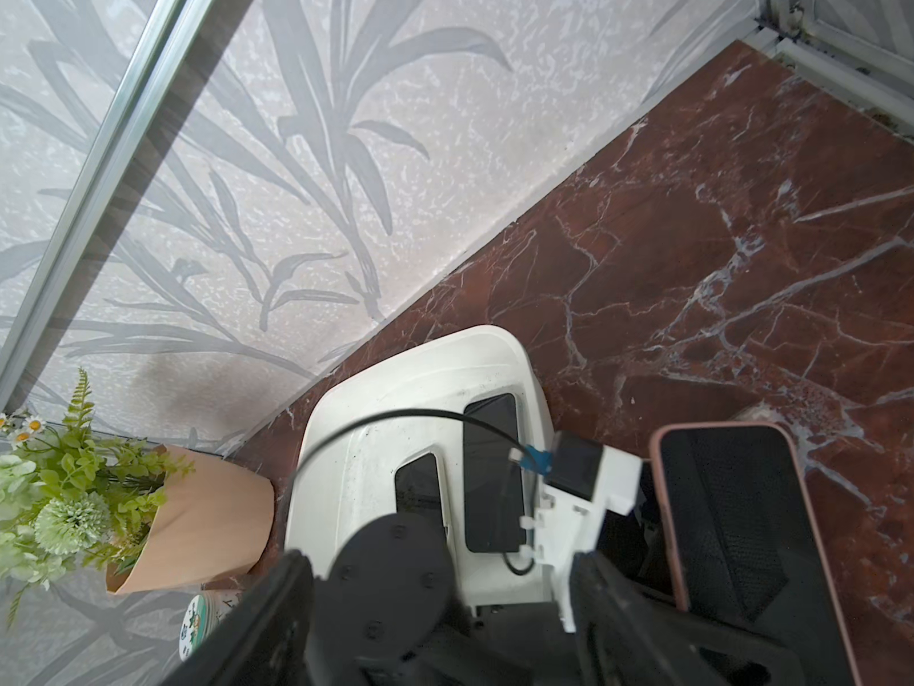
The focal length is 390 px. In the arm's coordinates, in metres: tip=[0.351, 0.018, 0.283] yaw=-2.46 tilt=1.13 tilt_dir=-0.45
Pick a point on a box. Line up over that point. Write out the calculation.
Box: at (415, 367)
Spot straight below the gripper: (700, 573)
Offset right in the image ≈ -0.230 m
Offset up in the image ≈ 0.199 m
Image right, in the arm's axes = (cos(yaw), sin(yaw)) = (cos(-2.46), sin(-2.46)) = (-0.777, -0.630)
Image up, in the arm's axes = (-sin(yaw), cos(yaw)) = (0.630, -0.777)
Move = offset right × image right + offset up × image up = -0.230 × (-0.777, -0.630) + 0.199 × (0.630, -0.777) = (0.304, -0.010) m
Target = tip + move = (0.351, 0.018) + (0.304, -0.010) = (0.655, 0.008) m
Length of the move = √(0.304² + (-0.010)²) = 0.304 m
Already lined up (within 0.02 m)? 0.304 ≥ 0.02, so no
